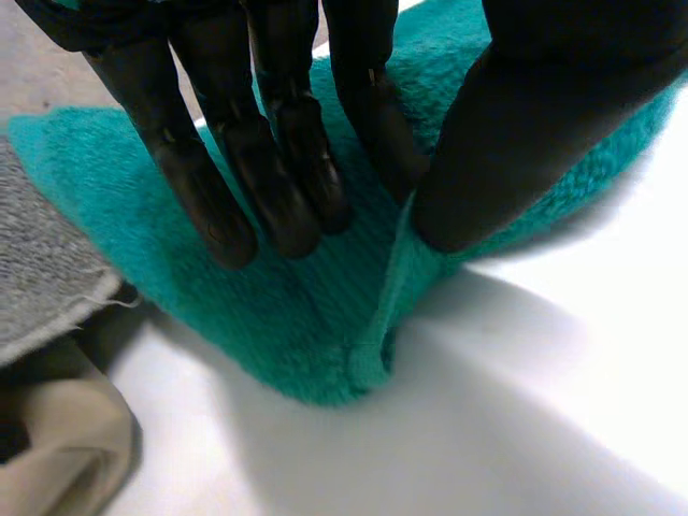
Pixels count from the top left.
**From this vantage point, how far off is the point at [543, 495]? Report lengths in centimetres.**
Depth: 9.0 centimetres.

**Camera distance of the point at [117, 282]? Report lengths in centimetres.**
Roughly 16.6 centimetres from the viewpoint.

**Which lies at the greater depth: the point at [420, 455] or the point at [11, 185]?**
the point at [11, 185]

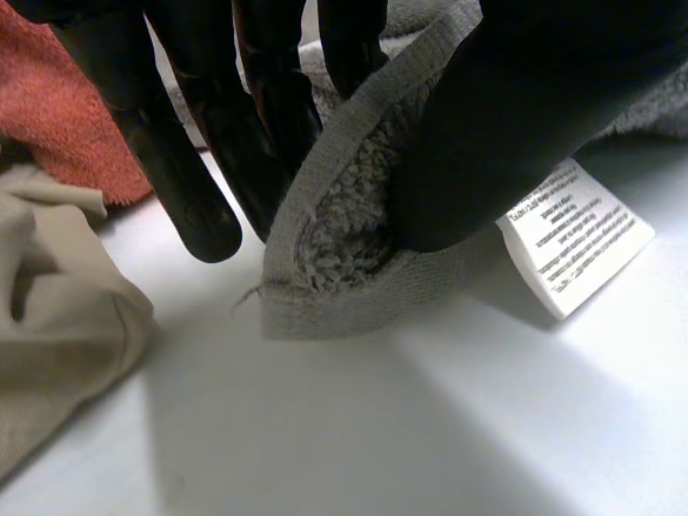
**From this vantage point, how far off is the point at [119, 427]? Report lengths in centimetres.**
Depth: 11.9 centimetres.

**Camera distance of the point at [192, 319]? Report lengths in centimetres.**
Roughly 15.2 centimetres from the viewpoint.

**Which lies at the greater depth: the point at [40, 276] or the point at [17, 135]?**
the point at [17, 135]

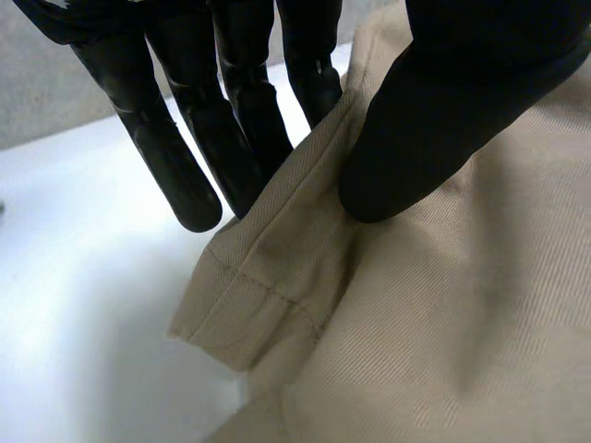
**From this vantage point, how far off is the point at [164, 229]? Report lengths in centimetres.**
Depth: 22.9 centimetres.

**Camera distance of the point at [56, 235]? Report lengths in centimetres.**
Roughly 24.3 centimetres from the viewpoint.

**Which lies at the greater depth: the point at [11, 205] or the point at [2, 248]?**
the point at [11, 205]

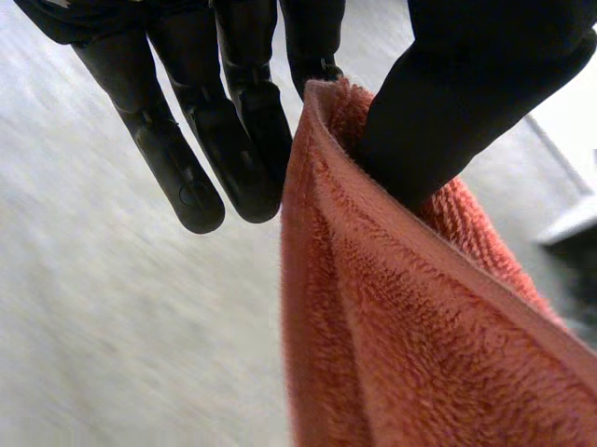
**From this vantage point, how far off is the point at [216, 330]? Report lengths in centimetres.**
Depth: 62.8 centimetres.

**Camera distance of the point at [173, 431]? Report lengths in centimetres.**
Roughly 52.2 centimetres from the viewpoint.

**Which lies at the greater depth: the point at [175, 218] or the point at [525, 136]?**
the point at [525, 136]

